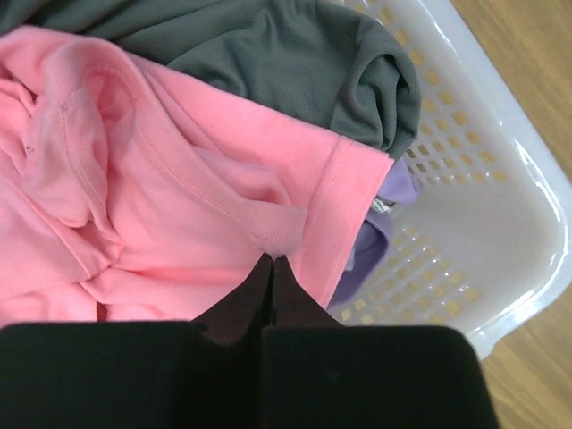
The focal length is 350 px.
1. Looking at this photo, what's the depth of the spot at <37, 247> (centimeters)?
It's 17.4 cm away.
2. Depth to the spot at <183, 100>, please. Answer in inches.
Depth: 6.8 in.
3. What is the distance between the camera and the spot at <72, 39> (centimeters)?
17.2 cm or so.
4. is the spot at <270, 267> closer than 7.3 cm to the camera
Nope.
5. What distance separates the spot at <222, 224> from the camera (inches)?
I'd say 6.5 in.
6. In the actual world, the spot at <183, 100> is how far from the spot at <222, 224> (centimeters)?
Estimated: 6.5 cm.
